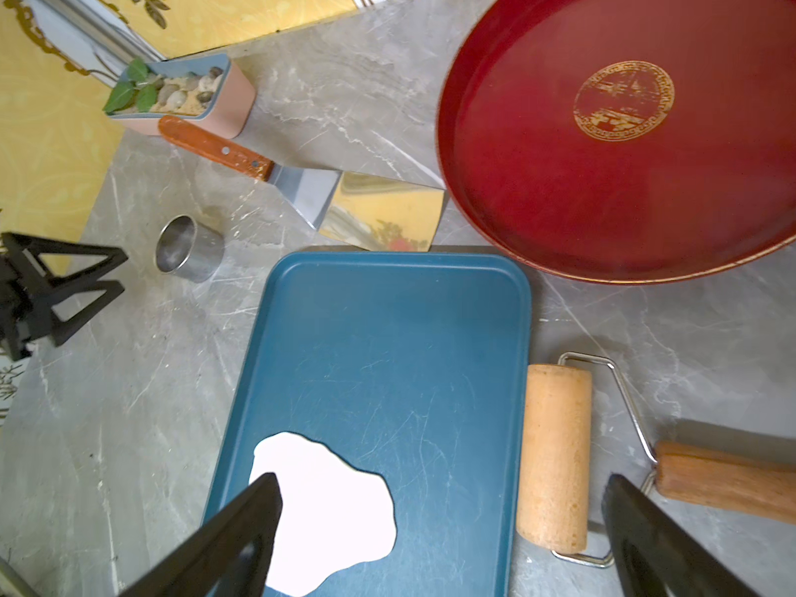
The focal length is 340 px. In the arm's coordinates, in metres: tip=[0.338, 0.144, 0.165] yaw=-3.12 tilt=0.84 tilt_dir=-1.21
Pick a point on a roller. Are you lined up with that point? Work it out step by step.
Roller: at (549, 496)
Spot straight below the gripper: (515, 450)
Gap right in the image ≈ 0.022 m
Gap up in the image ≈ -0.019 m
Image right, in the arm's axes = (cos(yaw), sin(yaw)) = (cos(-3.12), sin(-3.12)) = (-1.000, -0.022)
Image up, in the arm's axes = (-sin(yaw), cos(yaw)) = (0.022, -1.000)
Move = gap right × image right + gap up × image up = 0.022 × (-1.000, -0.022) + (-0.019) × (0.022, -1.000) = (-0.022, 0.019) m
Goal = tip + move = (0.338, 0.144) + (-0.022, 0.019) = (0.316, 0.163) m
Length of the move = √((-0.022)² + 0.019²) = 0.029 m
Lined up (within 0.02 m)? 0.029 ≥ 0.02, so no
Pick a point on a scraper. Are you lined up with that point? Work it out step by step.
Scraper: at (373, 212)
Spot straight below the gripper: (515, 450)
Gap right in the image ≈ -0.127 m
Gap up in the image ≈ 0.203 m
Image right, in the arm's axes = (cos(yaw), sin(yaw)) = (cos(-3.12), sin(-3.12)) = (-1.000, -0.022)
Image up, in the arm's axes = (-sin(yaw), cos(yaw)) = (0.022, -1.000)
Move = gap right × image right + gap up × image up = -0.127 × (-1.000, -0.022) + 0.203 × (0.022, -1.000) = (0.131, -0.200) m
Goal = tip + move = (0.338, 0.144) + (0.131, -0.200) = (0.469, -0.056) m
Length of the move = √(0.131² + (-0.200)²) = 0.239 m
Lined up (within 0.02 m)? 0.239 ≥ 0.02, so no
